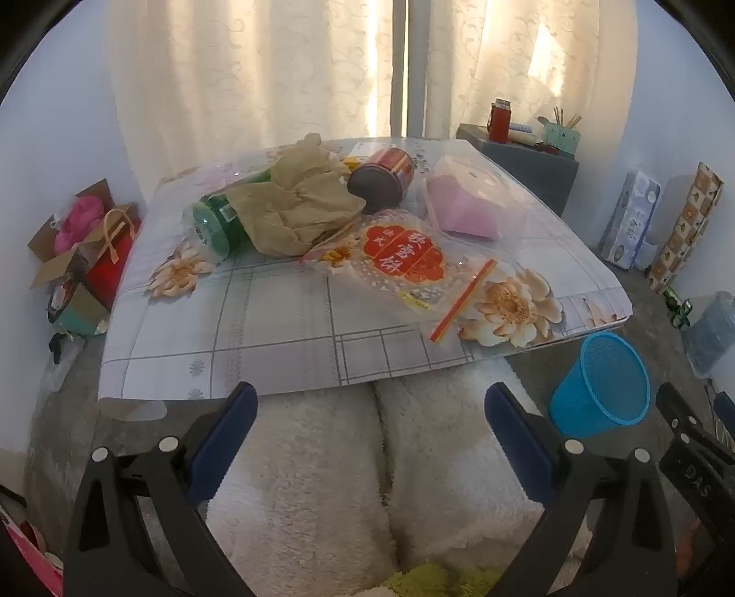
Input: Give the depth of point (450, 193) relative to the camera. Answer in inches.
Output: 10.6 inches
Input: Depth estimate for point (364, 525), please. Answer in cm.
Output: 15.1 centimeters
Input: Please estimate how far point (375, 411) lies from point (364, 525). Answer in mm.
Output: 88 millimeters
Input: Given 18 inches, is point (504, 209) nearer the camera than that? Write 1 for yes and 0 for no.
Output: 1
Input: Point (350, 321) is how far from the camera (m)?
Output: 0.222 meters
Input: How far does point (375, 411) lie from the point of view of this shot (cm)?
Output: 20.8 centimeters
